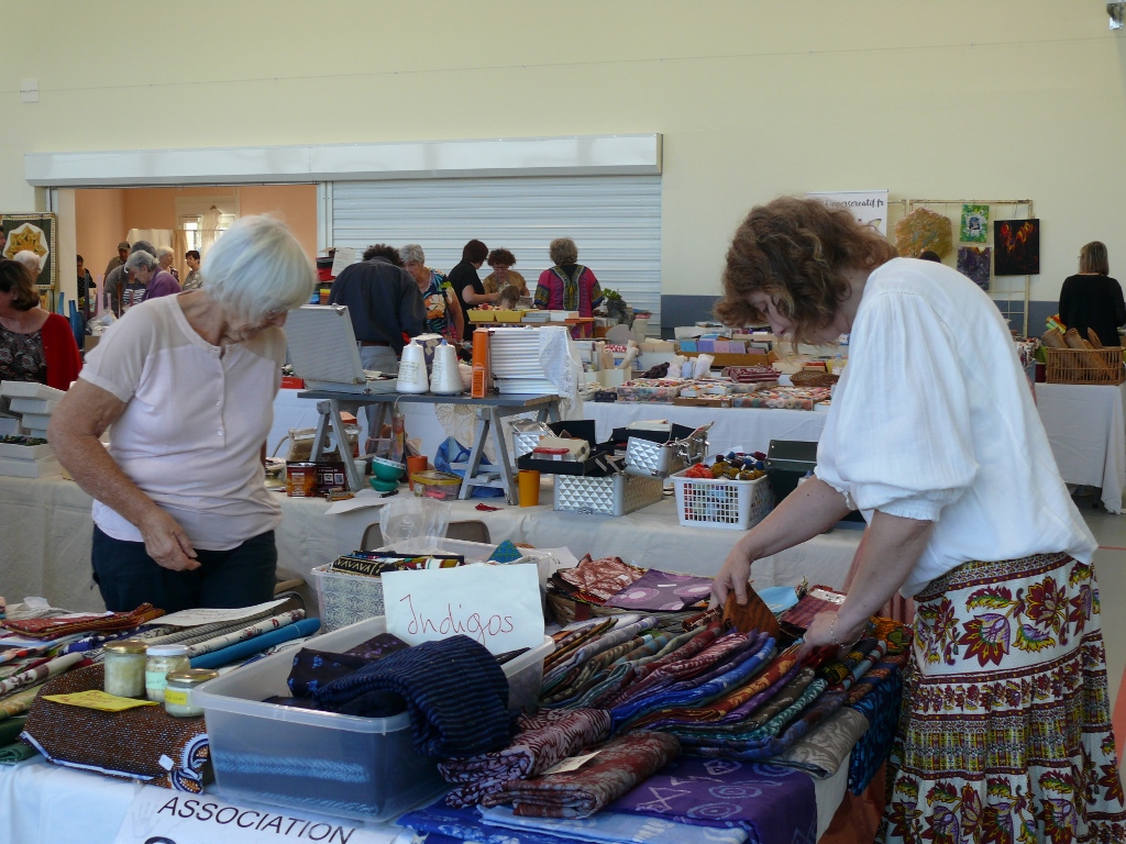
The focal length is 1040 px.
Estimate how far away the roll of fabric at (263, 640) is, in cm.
156.4
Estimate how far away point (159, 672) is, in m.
1.366
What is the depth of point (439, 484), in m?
3.326
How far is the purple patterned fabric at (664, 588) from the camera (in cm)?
194.9
